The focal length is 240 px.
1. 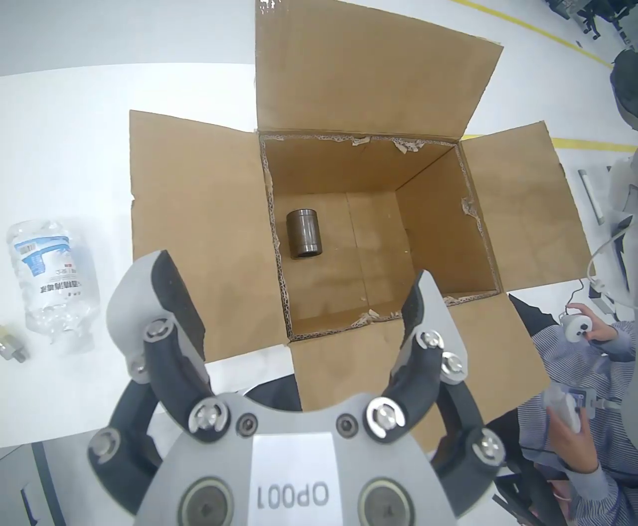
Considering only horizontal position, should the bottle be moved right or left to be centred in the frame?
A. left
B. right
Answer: B
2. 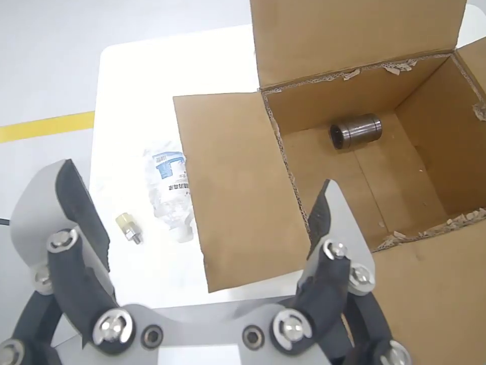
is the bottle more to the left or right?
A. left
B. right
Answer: A
